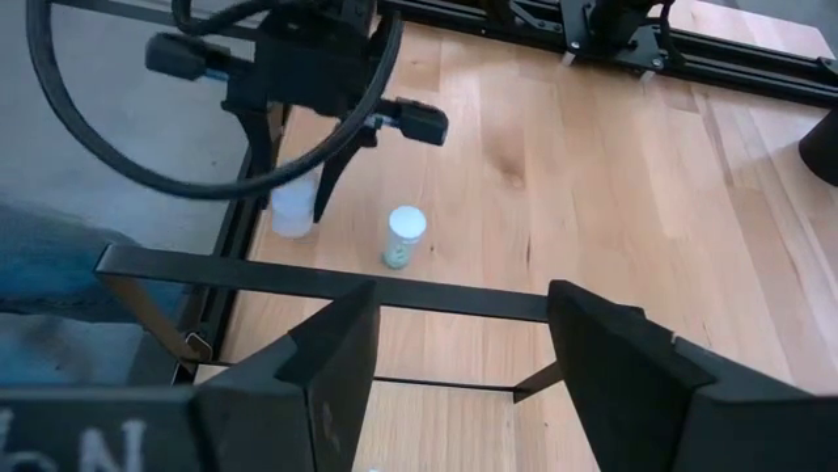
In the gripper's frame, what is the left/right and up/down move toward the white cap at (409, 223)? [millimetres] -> 17 millimeters left and 44 millimeters down.
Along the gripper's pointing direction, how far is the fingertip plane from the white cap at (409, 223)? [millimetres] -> ~192 millimeters.
